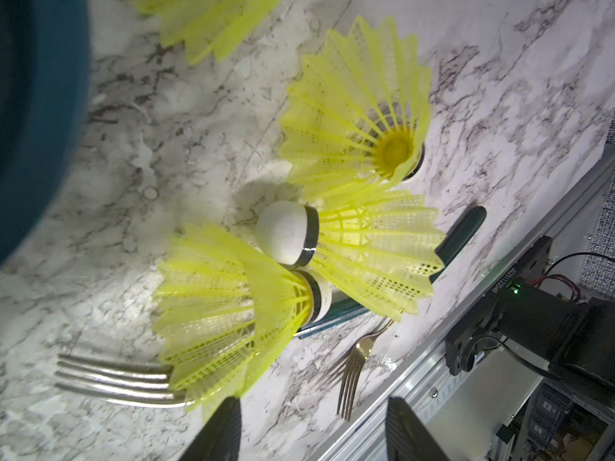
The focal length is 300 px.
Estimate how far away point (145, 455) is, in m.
0.148
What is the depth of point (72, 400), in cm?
11.8
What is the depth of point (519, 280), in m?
0.332
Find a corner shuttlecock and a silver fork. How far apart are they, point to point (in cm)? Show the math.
Corner shuttlecock: pixel (368, 243), depth ≈ 12.9 cm
Silver fork: pixel (128, 384), depth ≈ 12.8 cm
Difference across the image ≈ 11.9 cm
Depth difference = 12.9 − 12.8 = 0.1 cm
Total distance = √(difference across the image² + depth difference²) = √(11.9² + 0.1²) = 11.9 cm
